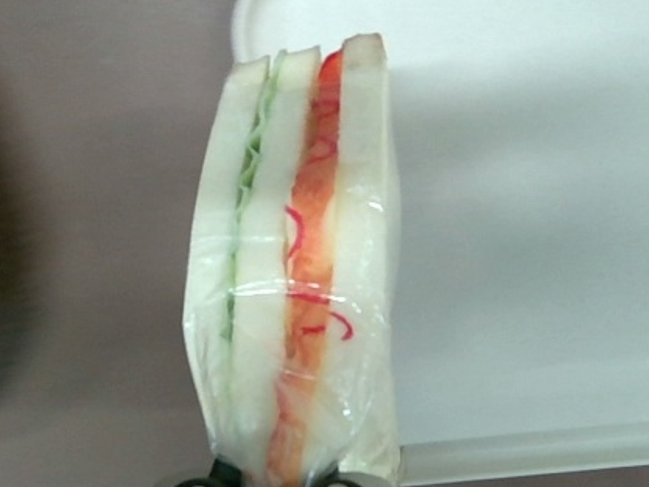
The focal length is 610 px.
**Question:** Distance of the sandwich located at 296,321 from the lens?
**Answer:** 127 mm

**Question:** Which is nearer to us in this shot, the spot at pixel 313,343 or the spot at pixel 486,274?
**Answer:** the spot at pixel 313,343

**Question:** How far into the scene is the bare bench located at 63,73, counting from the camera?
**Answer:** 266 mm

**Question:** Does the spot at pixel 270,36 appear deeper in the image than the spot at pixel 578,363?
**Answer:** no

